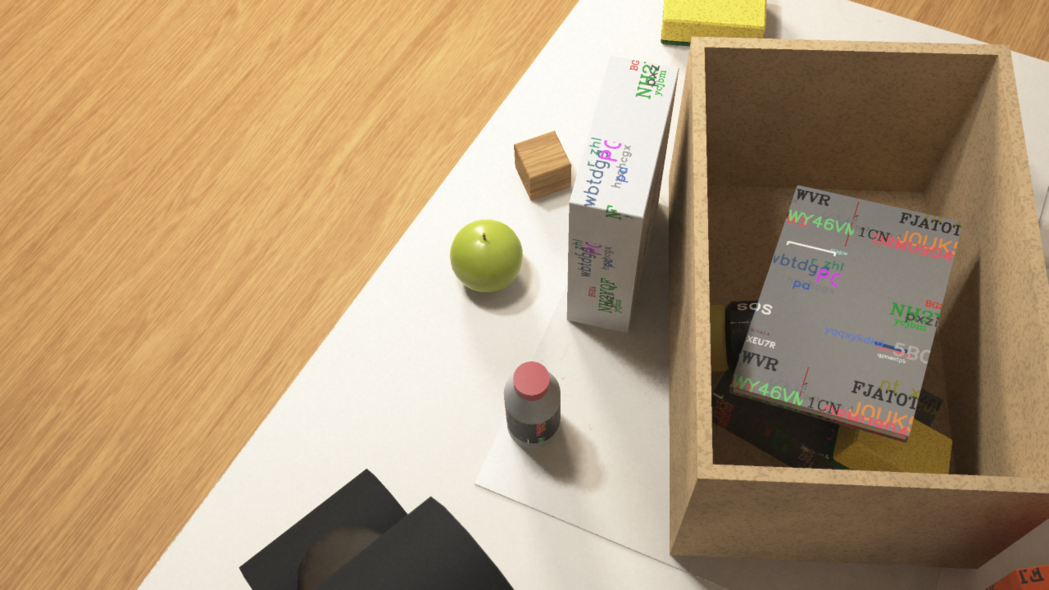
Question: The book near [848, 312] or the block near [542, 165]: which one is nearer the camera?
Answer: the book

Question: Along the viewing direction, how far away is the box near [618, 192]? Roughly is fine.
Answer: 91 centimetres

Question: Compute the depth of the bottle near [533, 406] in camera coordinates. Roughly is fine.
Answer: 97 centimetres

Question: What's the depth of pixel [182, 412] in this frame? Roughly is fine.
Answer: 181 centimetres

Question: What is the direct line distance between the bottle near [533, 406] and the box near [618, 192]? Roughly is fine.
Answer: 19 centimetres

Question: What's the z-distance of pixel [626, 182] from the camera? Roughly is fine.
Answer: 92 centimetres

